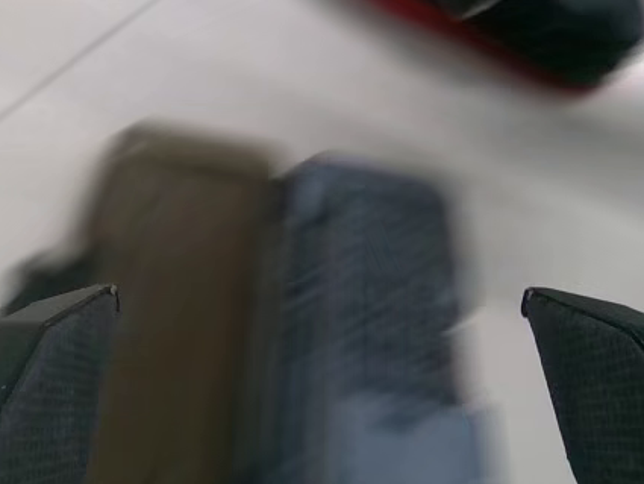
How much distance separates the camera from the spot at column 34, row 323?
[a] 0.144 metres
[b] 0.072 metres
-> [b]
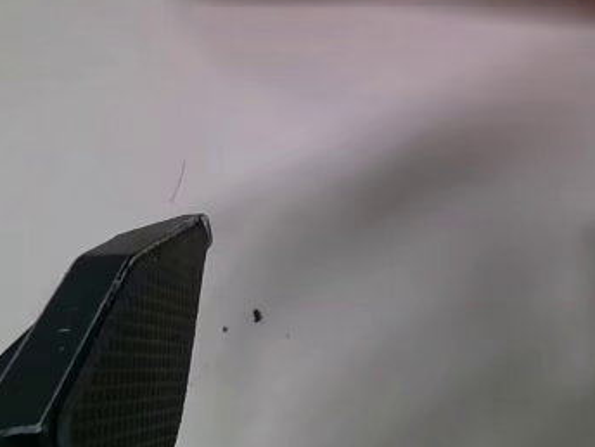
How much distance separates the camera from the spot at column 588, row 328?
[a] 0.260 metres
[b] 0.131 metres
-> [b]
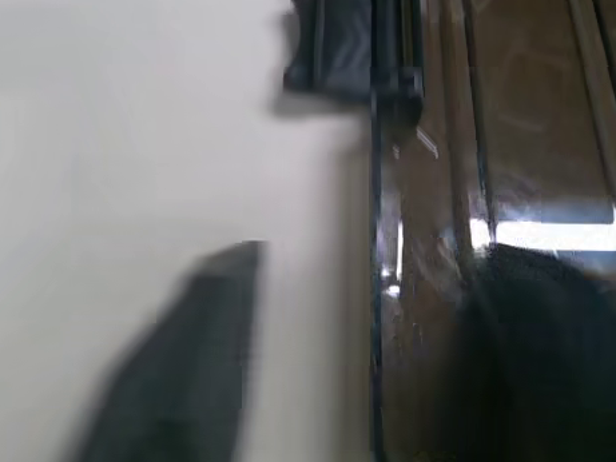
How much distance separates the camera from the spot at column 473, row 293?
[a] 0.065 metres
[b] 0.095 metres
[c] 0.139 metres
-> [b]
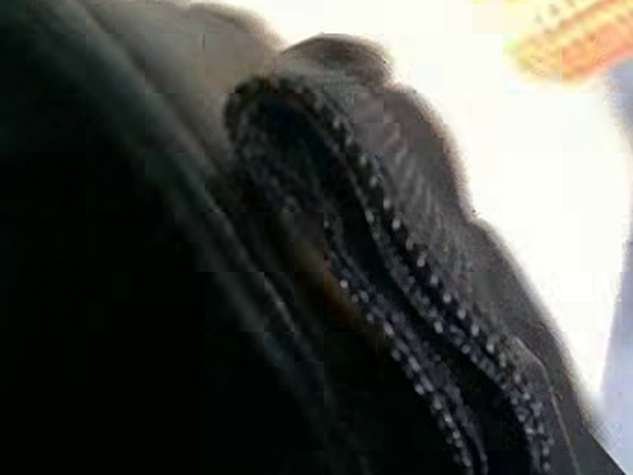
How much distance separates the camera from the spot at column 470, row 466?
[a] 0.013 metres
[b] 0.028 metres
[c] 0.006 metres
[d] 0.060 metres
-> [d]
